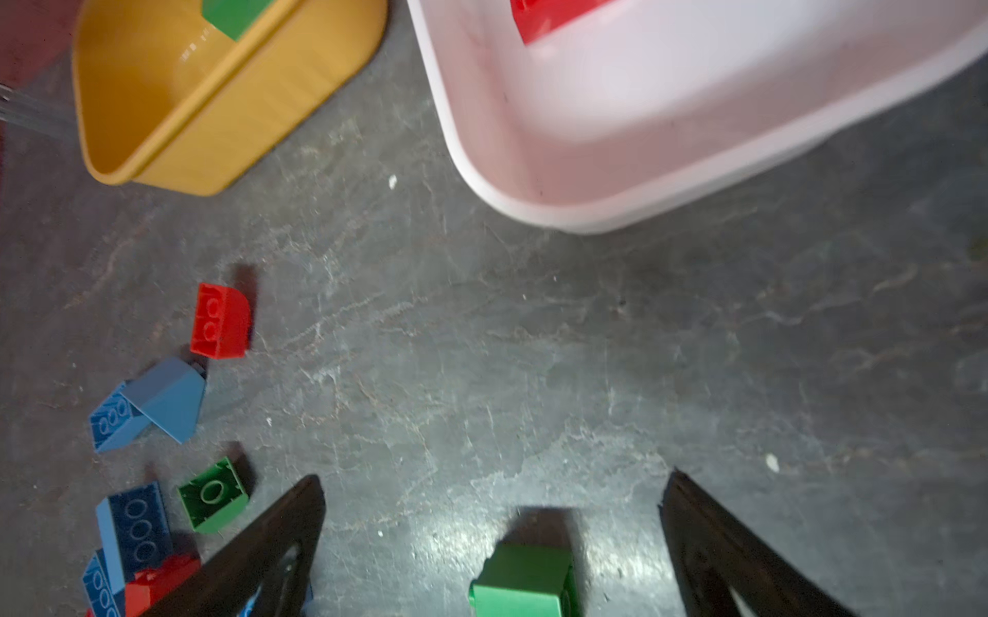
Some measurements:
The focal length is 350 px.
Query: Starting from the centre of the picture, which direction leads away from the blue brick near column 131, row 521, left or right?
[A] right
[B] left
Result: A
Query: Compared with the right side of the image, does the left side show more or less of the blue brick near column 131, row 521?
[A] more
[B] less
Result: A
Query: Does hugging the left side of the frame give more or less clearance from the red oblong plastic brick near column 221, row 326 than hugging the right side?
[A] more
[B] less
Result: B
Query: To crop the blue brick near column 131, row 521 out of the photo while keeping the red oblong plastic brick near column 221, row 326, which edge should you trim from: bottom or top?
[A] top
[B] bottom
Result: B
